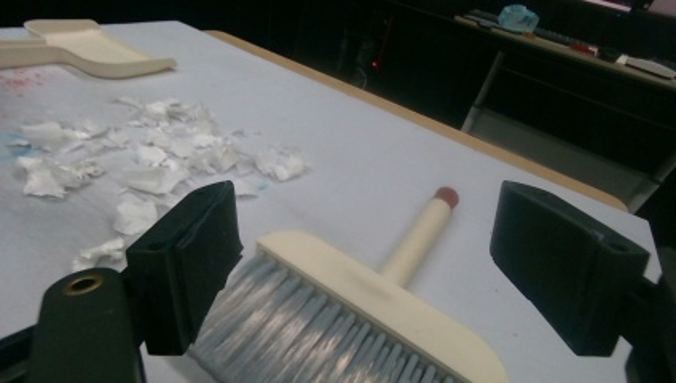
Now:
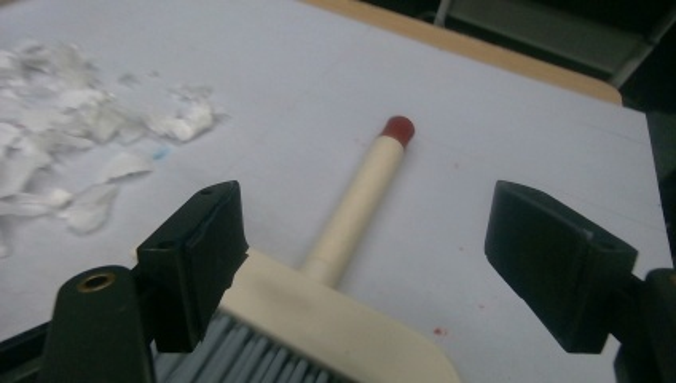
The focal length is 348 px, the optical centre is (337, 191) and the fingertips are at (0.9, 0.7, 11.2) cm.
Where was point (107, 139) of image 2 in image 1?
[226, 170]
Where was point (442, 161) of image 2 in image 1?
[480, 227]
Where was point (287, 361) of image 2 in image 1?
[369, 334]
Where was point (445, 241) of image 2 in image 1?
[484, 283]
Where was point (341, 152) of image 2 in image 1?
[401, 206]
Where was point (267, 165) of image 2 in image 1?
[343, 207]
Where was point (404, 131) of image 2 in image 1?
[451, 198]
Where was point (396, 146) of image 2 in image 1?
[446, 206]
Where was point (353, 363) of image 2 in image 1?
[421, 339]
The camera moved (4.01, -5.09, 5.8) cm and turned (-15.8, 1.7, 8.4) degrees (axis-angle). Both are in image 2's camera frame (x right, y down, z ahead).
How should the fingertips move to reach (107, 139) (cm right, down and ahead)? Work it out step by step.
In image 1: (226, 170)
Lens distortion: small
Corrected for the turn = (226, 170) rotated by (15.8, -1.7, -8.4) degrees = (199, 88)
Shift in x = 199 - 107 = 92 px
Pixels from centre = 199 - 337 = -138 px
Depth = (focal length * move right - pixels from centre * move ahead) / shift = (348 * 4.01 - (-138) * 5.8) / 92 = (1395.48 - (-800.4)) / 92 = 2195.88 / 92 = 23.9 cm
Right of the camera: about -16.0 cm
Down from the camera: about -3.6 cm
From the fingertips = (right, down, depth) - fingertips = (-16.0, -3.6, 23.9) - (0.9, 0.7, 11.2) = (-16.9, -4.3, 12.7) cm
Is that point where the fingertips would close? no
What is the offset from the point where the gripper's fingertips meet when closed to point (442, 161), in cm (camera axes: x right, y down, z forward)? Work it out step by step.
In image 1: (480, 227)
Lens distortion: small
Corrected for the turn = (480, 227) rotated by (15.8, -1.7, -8.4) degrees = (467, 110)
Shift in y = 110 - 161 = -51 px
Pixels from centre = 110 - 191 = -81 px
Depth = (focal length * move down - pixels from centre * move ahead) / shift = (348 * (-5.09) - (-81) * 5.8) / (-51) = (-1771.32 - (-469.8)) / (-51) = -1301.52 / (-51) = 25.5 cm
Right of the camera = (x - centre x) * depth / focal length = (442 - 337) * 25.5 / 348 = 7.7 cm
Down from the camera = (y - centre y) * depth / focal length = (161 - 191) * 25.5 / 348 = -2.2 cm
From the fingertips = (right, down, depth) - fingertips = (7.7, -2.2, 25.5) - (0.9, 0.7, 11.2) = (6.8, -2.9, 14.3) cm
Is that point where the fingertips would close? no
